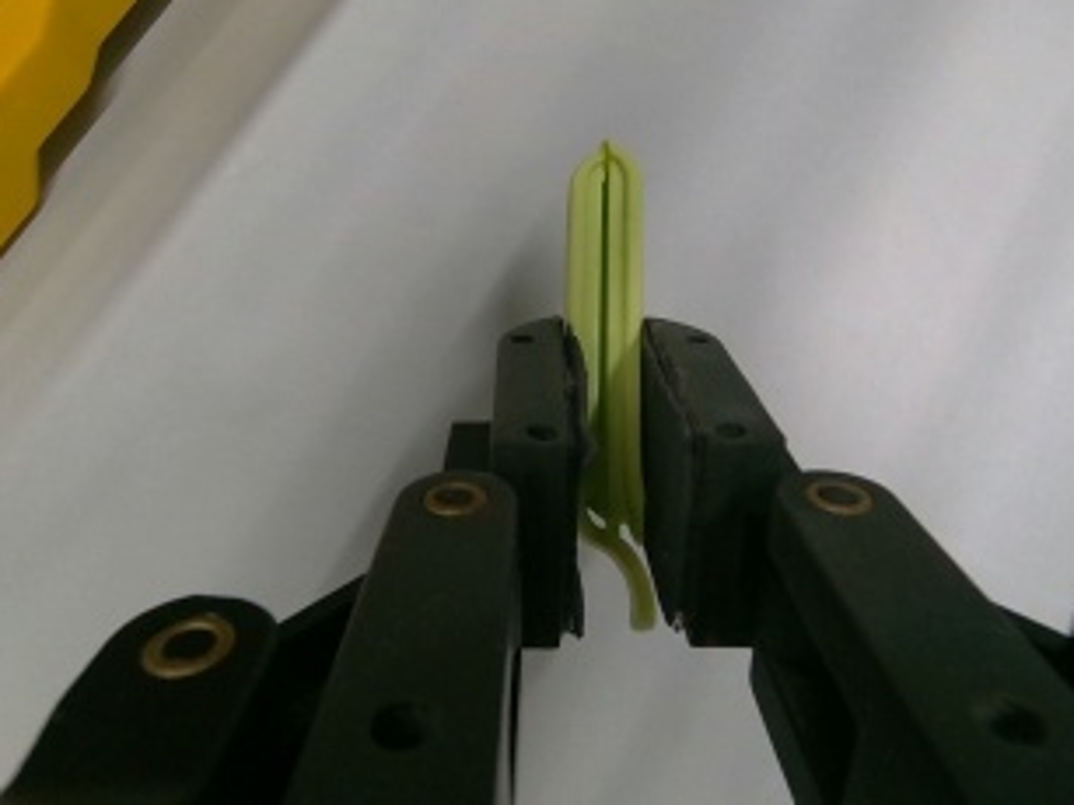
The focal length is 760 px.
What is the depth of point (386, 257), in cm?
14.8
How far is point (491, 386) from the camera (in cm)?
14.0
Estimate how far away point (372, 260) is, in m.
0.148
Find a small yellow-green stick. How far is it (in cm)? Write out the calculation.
Location: (606, 271)
Endpoints: (602, 145), (613, 561)
Apparent span = √((613 − 602)² + (561 − 145)²) = 416 px
True span ≈ 5.1 cm
Depth = focal length × true span ÷ apparent span = 760 × 5.1 ÷ 416 = 9.3 cm
